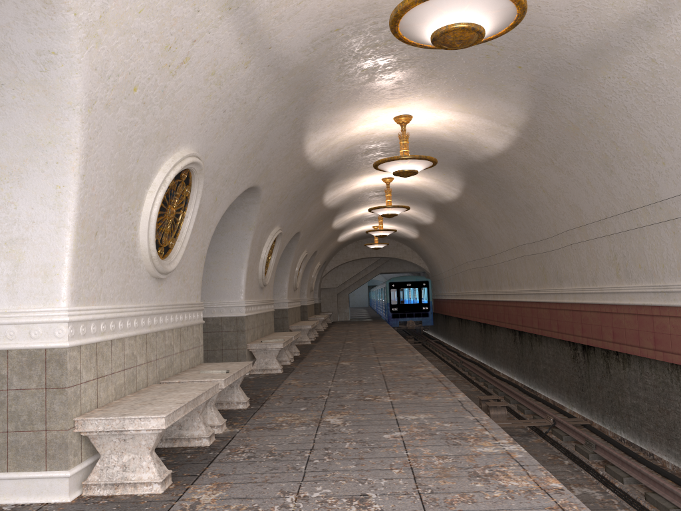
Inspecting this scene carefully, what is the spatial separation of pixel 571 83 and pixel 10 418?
624 centimetres

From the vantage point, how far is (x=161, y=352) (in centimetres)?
563

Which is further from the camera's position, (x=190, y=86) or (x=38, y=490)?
(x=190, y=86)

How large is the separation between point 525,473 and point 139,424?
258cm

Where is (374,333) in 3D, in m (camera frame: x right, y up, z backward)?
(1.11, -2.53, -19.10)

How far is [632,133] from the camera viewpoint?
6538 mm

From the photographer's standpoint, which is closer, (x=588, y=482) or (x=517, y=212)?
(x=588, y=482)

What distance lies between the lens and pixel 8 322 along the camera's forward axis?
3.82 m

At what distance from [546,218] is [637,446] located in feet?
13.2

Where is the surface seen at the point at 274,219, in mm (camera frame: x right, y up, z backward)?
(-1209, 662, -10779)

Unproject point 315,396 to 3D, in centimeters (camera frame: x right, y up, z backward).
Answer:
(-31, -176, -739)

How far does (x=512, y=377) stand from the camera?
1484cm

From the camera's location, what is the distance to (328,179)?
12.1 m

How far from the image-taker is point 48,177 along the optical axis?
3772 mm

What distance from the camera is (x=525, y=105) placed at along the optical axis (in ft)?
25.4

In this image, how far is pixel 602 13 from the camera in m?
5.24

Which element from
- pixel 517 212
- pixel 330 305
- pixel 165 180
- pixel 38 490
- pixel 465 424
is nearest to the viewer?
pixel 38 490

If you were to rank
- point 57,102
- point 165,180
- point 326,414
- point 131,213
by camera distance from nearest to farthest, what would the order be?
point 57,102 < point 131,213 < point 165,180 < point 326,414

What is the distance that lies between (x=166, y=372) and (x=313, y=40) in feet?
11.6

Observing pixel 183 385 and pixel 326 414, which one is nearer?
pixel 183 385

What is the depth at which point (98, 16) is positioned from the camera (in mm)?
3279

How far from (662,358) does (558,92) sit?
3477 millimetres

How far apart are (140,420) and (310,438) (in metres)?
1.77
